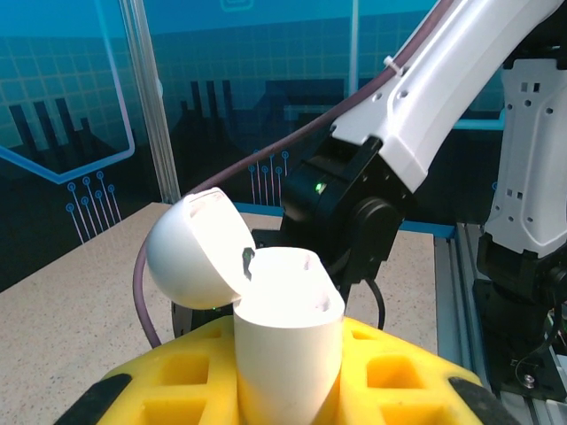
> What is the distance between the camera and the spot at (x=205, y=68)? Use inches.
31 inches
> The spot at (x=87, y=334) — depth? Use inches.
19 inches
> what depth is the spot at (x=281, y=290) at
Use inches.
3 inches
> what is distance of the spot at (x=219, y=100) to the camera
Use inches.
32 inches
